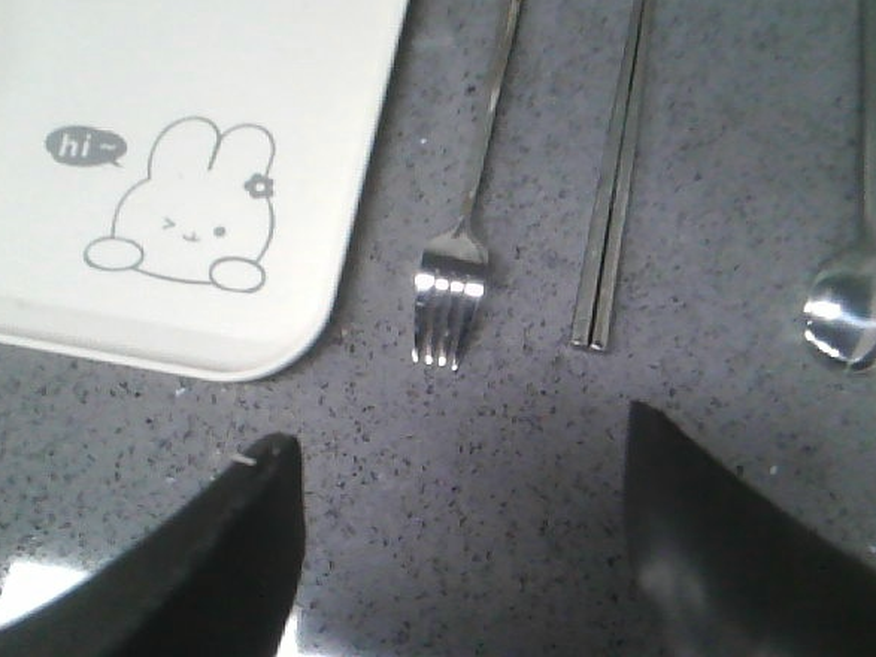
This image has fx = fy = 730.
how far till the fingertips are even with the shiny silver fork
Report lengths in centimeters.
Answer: Looking down the gripper's axis, the fingertips are behind the shiny silver fork by 16.1 cm.
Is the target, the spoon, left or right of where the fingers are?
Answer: Relative to my fingers, the spoon is on my right.
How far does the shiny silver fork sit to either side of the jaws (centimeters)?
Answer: The left/right gap between the gripper fingers and the shiny silver fork measures 0.6 cm left.
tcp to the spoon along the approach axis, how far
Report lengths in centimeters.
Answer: For the fingertips to be even with the spoon, the arm must advance 15.9 cm.
